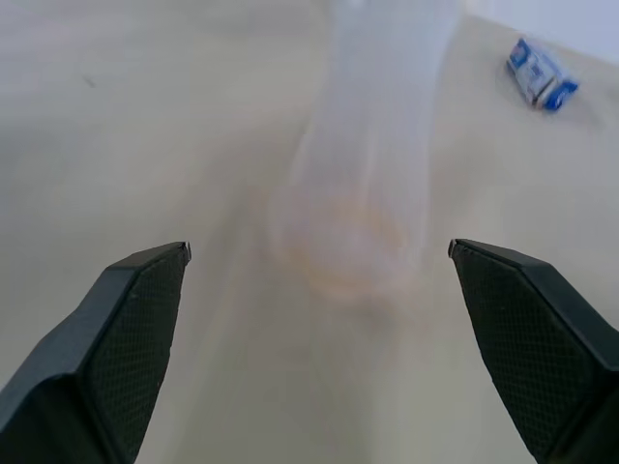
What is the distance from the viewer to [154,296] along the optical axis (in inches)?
3.03

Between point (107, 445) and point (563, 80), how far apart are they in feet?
1.712

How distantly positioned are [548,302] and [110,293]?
3.02 inches

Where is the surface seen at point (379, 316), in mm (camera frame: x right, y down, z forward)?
(38, 44, 194)

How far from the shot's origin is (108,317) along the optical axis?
0.201 feet

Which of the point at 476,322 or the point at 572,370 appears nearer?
the point at 572,370

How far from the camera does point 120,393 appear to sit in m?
0.063

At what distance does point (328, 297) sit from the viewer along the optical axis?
0.670 ft

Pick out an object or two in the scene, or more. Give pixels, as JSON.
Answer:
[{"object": "bottle", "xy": [372, 164]}]

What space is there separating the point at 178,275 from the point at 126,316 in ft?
0.100

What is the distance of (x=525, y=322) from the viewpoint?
0.230ft

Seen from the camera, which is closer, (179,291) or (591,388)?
(591,388)

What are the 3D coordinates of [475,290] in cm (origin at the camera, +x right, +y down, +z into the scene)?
(4.1, 1.4, 9.1)

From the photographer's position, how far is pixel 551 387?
64 mm

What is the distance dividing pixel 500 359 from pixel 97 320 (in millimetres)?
77

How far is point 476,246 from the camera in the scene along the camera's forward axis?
0.092m

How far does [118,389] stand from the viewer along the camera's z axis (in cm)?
6.2

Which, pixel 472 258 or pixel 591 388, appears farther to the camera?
pixel 472 258
